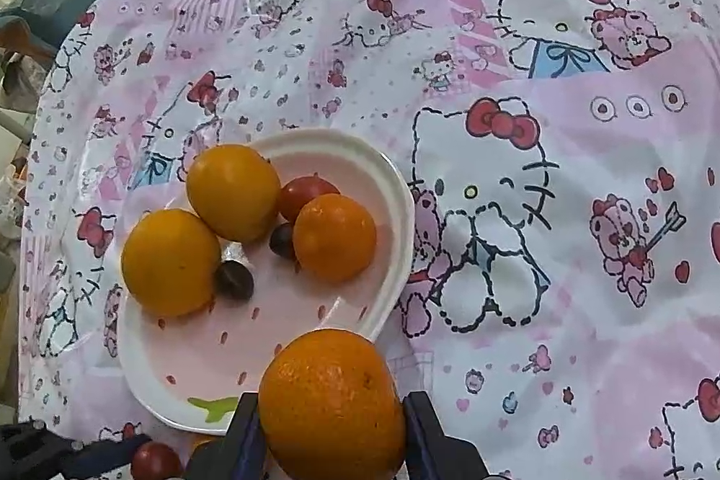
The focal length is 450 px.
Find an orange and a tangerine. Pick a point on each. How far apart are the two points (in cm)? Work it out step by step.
Orange: at (326, 400), depth ≈ 9.7 cm
Tangerine: at (234, 185), depth ≈ 24.7 cm
Difference across the image ≈ 10.2 cm
Depth difference = 24.7 - 9.7 = 15.0 cm
Distance = sqrt(difference across the image^2 + depth difference^2) = sqrt(10.2^2 + 15.0^2) = 18.1 cm
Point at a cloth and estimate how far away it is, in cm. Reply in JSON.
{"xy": [662, 299], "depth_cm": 16.5}
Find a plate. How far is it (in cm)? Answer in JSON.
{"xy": [190, 367], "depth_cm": 25.3}
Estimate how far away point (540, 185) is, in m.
0.195
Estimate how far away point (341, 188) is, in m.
0.260
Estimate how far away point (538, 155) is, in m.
0.199
